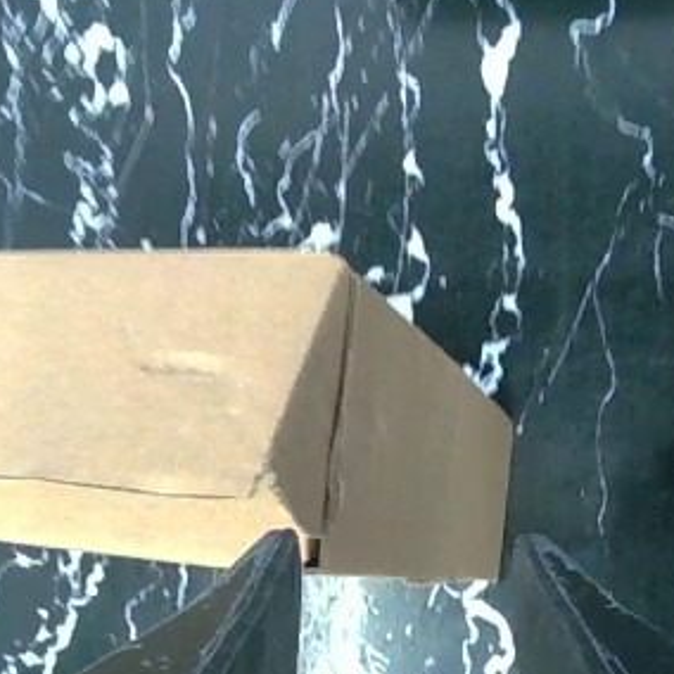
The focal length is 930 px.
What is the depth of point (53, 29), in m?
0.432
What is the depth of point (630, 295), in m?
0.348
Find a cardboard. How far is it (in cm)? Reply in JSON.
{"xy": [176, 407], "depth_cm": 16.3}
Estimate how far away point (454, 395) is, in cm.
26.6
